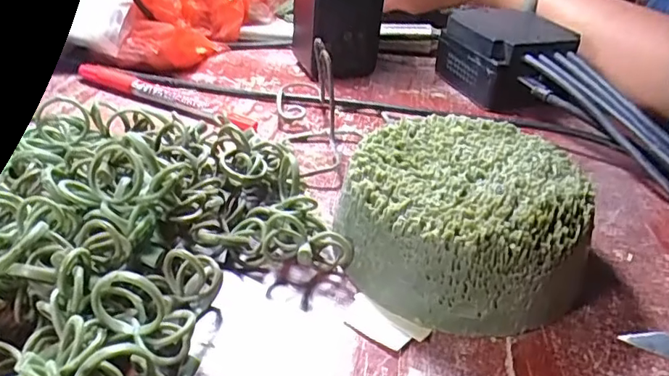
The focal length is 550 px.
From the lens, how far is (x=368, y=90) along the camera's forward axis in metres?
0.40

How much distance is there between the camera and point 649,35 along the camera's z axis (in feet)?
1.31

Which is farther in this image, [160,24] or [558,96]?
[160,24]

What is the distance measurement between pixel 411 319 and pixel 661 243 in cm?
14.4

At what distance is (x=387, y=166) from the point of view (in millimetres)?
229

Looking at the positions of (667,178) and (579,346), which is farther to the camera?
(667,178)

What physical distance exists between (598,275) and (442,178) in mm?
89

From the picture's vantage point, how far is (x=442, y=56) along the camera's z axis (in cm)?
42.3

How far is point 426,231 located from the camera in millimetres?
201

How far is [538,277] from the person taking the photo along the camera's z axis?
202 millimetres

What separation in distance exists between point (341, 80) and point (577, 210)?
23.5cm

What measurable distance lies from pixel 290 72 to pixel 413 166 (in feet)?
0.73

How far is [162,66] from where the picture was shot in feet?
1.28

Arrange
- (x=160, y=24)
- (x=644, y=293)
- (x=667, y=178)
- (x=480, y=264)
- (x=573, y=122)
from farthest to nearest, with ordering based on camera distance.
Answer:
1. (x=160, y=24)
2. (x=573, y=122)
3. (x=667, y=178)
4. (x=644, y=293)
5. (x=480, y=264)

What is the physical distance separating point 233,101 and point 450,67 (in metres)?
0.17

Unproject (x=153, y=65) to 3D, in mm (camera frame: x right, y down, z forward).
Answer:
(-128, -86, 387)

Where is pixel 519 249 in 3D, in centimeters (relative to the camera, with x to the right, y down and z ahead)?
(6.6, 2.2, 19.7)

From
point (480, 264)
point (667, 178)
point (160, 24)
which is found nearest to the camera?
point (480, 264)

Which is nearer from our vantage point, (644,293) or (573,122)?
(644,293)

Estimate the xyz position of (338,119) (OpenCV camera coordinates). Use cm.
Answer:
(0.3, -4.5, 36.2)

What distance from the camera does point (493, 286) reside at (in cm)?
20.1

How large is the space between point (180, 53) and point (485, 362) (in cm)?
29.9

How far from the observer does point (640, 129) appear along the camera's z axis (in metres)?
0.32
